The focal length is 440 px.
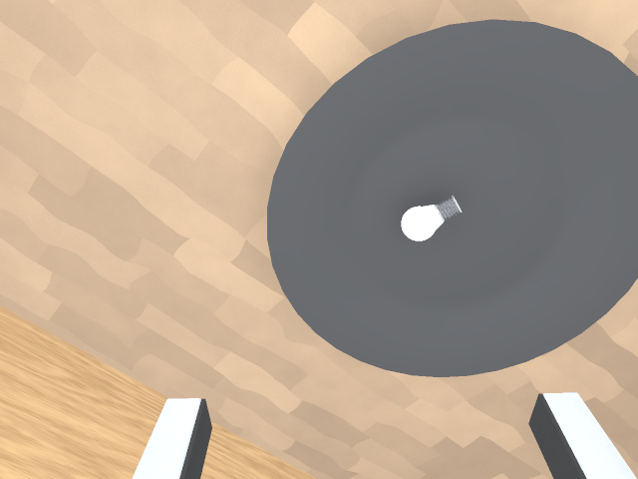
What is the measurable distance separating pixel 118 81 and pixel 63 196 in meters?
0.088

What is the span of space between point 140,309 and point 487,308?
251 mm

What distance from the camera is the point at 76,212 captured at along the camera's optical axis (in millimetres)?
291

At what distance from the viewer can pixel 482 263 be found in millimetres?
295

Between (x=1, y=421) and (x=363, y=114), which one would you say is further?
(x=1, y=421)

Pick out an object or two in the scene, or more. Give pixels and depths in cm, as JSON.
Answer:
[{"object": "plate", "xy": [510, 175], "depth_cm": 26.4}, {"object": "bulb", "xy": [427, 219], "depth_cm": 26.0}]

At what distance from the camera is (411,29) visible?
23.1 centimetres

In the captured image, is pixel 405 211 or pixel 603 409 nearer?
pixel 405 211

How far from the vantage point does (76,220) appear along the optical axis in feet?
0.964

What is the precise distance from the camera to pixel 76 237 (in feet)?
0.985

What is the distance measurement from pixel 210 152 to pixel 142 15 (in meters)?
0.078

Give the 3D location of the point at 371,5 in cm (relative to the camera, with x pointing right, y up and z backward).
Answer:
(2.7, 11.9, -22.7)

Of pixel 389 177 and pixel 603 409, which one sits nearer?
pixel 389 177

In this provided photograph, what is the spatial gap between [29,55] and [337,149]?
17.7 cm

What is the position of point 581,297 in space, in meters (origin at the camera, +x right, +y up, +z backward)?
(0.173, -0.038, -0.292)

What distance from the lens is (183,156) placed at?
270mm

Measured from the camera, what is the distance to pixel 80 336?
34.4 cm

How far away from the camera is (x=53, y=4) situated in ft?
0.760
